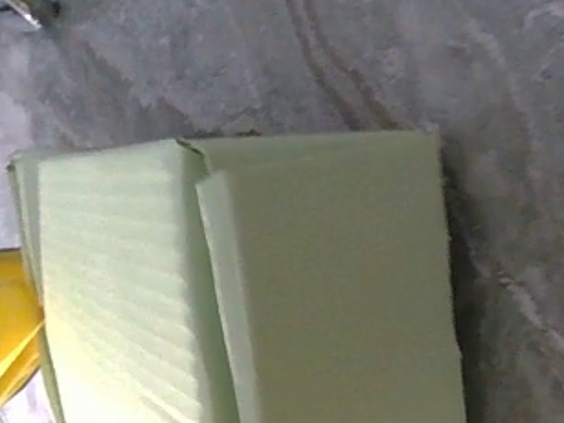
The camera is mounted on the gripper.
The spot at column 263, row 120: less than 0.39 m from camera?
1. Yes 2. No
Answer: 1
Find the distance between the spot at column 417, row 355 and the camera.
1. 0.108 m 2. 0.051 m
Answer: 1
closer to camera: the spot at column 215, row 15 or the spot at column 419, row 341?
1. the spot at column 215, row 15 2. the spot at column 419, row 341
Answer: 2
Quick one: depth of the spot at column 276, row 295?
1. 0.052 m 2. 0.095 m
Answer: 2
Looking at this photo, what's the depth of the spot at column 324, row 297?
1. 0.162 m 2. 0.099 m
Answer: 2
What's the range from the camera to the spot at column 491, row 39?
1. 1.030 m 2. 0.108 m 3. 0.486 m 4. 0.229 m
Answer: 2
